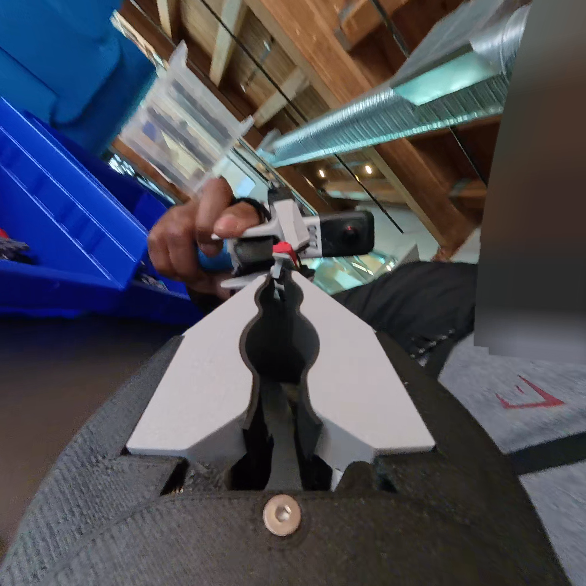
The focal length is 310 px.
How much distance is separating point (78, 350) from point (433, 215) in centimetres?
473.5

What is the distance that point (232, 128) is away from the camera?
1.63 metres

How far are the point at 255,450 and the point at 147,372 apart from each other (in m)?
0.24

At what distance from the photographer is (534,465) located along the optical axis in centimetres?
21.1

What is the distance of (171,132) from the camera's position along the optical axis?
1.48 m

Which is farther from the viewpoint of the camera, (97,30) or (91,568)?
(97,30)

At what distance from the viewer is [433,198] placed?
426.1 cm

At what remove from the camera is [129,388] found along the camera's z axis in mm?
75

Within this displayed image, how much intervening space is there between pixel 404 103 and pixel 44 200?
274.3cm

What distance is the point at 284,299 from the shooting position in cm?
19.2

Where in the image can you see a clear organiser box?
[185,121]

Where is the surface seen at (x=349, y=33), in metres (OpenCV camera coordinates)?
(0.549, -2.559, 3.228)

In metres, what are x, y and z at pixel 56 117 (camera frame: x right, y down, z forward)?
(-0.324, -0.237, 0.419)

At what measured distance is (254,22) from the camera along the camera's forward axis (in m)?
4.34

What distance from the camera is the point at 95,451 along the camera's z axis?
60 millimetres

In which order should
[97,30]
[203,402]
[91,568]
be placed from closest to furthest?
[91,568]
[203,402]
[97,30]

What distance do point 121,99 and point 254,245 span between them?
1.319 ft

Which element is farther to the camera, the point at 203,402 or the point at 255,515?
the point at 203,402
